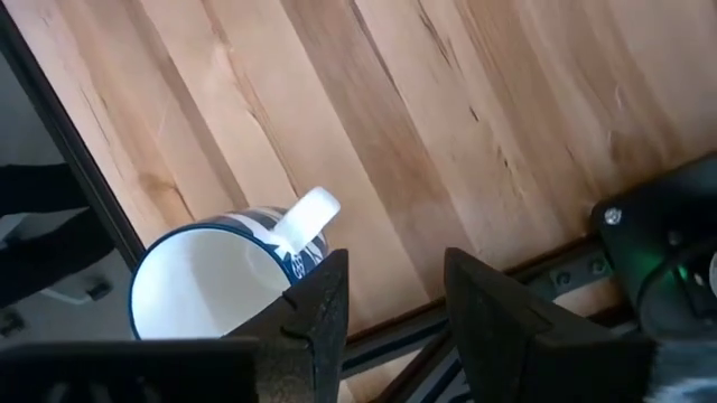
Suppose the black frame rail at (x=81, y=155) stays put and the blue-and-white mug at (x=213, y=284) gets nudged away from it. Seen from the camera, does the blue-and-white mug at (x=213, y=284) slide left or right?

right

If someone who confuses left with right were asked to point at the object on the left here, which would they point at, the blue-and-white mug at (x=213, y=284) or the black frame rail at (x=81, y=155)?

the blue-and-white mug

